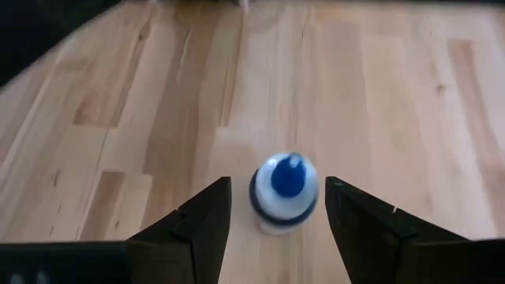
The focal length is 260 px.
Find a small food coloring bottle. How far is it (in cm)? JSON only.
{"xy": [286, 194], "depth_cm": 10.5}
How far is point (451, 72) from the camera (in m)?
0.248
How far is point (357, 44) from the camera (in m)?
0.263
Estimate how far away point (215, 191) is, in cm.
8.9
